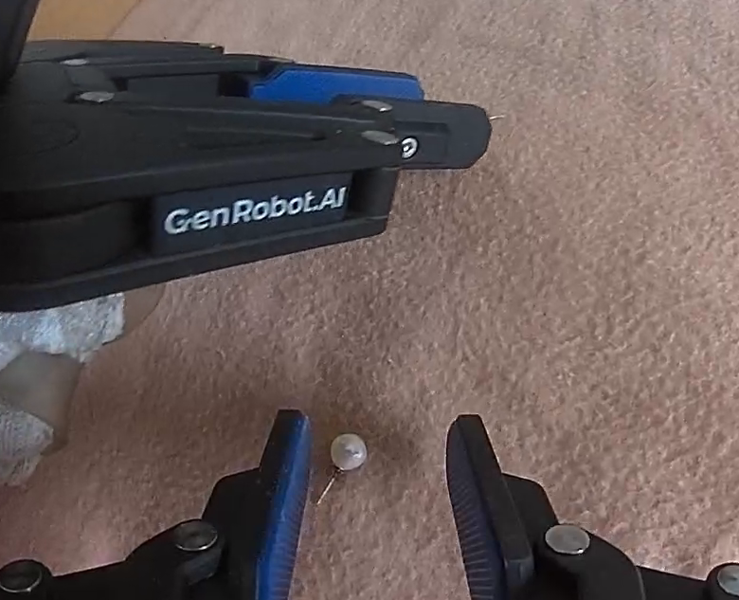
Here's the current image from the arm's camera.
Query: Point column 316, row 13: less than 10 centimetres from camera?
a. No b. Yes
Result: a
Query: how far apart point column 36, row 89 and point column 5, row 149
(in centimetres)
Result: 2.7 centimetres
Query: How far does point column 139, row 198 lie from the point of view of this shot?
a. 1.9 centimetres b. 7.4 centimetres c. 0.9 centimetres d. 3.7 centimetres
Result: b
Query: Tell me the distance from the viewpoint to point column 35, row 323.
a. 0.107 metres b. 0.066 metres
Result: a
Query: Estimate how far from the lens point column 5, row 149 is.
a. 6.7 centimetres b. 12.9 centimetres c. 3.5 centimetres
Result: a
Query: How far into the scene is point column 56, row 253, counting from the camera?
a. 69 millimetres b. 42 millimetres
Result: a
